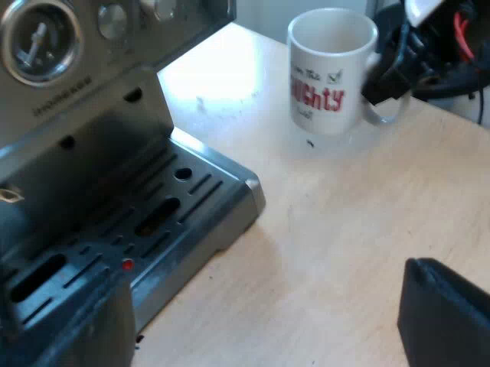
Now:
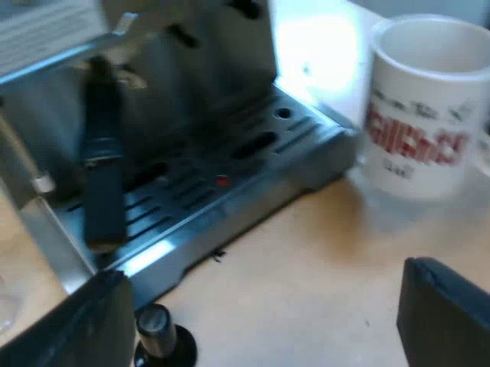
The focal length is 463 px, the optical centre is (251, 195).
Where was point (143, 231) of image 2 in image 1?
hidden
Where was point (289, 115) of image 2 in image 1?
[189, 176]
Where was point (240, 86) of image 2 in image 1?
[134, 149]
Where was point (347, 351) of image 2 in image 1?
out of view
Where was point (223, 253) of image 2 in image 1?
[142, 337]
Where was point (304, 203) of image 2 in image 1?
[218, 262]
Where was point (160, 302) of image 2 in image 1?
out of view
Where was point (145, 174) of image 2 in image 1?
[41, 271]
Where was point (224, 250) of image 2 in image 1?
[142, 334]
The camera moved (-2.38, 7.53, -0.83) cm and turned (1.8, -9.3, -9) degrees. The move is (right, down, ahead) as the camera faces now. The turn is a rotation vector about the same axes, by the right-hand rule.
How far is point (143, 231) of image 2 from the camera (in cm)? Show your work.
In image 1: hidden, so can't triangulate
Depth by eye ≈ 39.2 cm
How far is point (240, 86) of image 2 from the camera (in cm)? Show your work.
In image 1: (134, 149)
Lens distortion: small
Corrected for the turn = (134, 149) rotated by (-1.8, 9.3, 9) degrees = (219, 153)
Disparity in y = 153 - 86 = 67 px
Pixels from centre = 153 - 195 = -42 px
Depth = (focal length * move down - pixels from centre * move ahead) / disparity = (463 * 7.53 - (-42) * (-0.83)) / 67 = (3486.39 - 34.86) / 67 = 3451.53 / 67 = 51.5 cm
